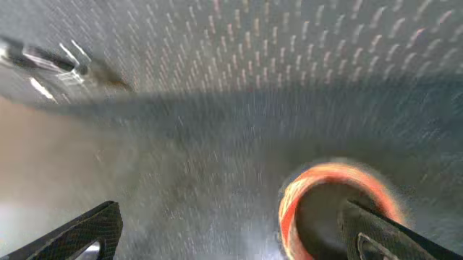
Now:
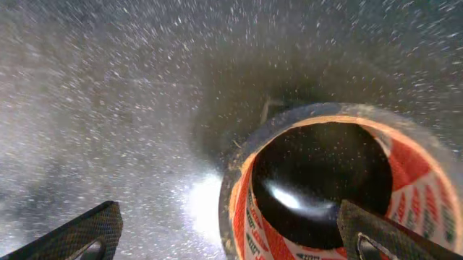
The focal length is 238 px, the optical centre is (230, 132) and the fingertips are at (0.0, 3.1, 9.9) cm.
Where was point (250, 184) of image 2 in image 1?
[293, 221]
